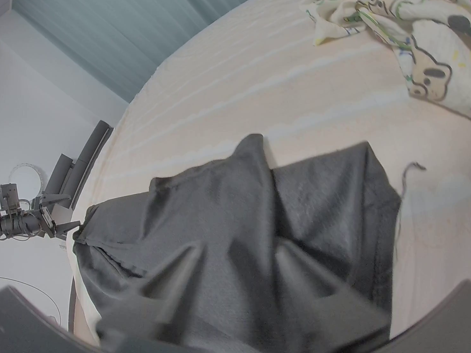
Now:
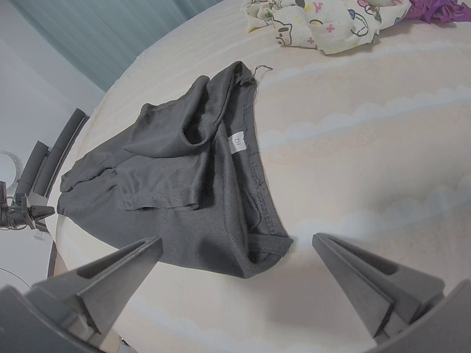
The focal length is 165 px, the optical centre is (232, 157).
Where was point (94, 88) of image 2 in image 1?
[118, 100]
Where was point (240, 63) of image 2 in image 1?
[366, 147]
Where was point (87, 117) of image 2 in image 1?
[110, 130]
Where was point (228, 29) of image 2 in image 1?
[274, 36]
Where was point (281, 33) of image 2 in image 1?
[428, 78]
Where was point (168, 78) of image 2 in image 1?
[193, 113]
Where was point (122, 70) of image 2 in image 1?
[144, 80]
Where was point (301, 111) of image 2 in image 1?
out of view
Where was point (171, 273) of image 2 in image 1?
out of view
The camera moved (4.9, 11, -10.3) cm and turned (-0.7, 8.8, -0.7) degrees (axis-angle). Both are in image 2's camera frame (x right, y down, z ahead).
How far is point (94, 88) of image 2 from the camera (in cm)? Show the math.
Match in image 1: (118, 100)
Lens distortion: too large to triangulate
Depth: about 178.6 cm
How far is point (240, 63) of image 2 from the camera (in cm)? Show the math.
Match in image 1: (366, 147)
Lens distortion: too large to triangulate
Depth: about 18.5 cm
